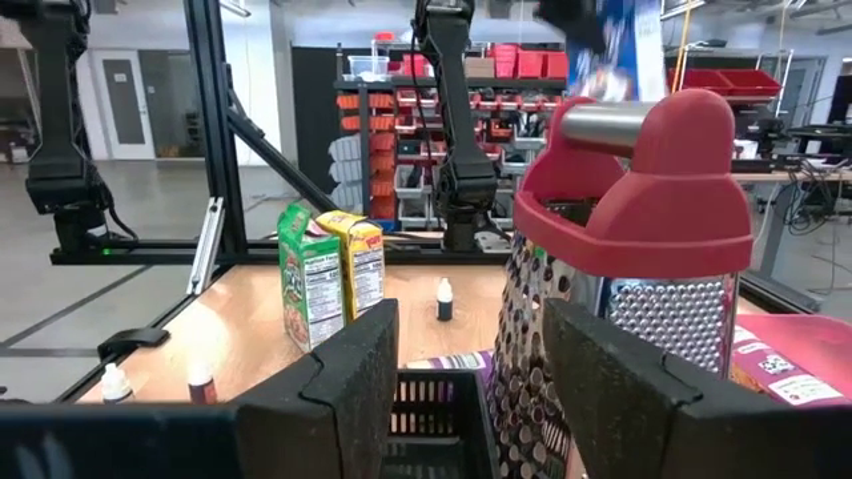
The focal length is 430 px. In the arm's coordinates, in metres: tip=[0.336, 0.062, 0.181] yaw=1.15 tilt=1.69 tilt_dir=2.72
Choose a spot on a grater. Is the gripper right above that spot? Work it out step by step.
Grater: at (638, 226)
Going straight down, the gripper lands: below the image
Error right in the image ≈ 0.070 m
Error up in the image ≈ 0.059 m
Image right, in the arm's axes = (cos(yaw), sin(yaw)) = (cos(1.15), sin(1.15)) = (0.408, 0.913)
Image up, in the arm's axes = (-sin(yaw), cos(yaw)) = (-0.913, 0.408)
Move = error right × image right + error up × image up = 0.070 × (0.408, 0.913) + 0.059 × (-0.913, 0.408) = (-0.025, 0.088) m
Goal = tip + move = (0.336, 0.062) + (-0.025, 0.088) = (0.311, 0.150) m
Length of the move = √((-0.025)² + 0.088²) = 0.091 m
Lined up (within 0.02 m)? 0.091 ≥ 0.02, so no
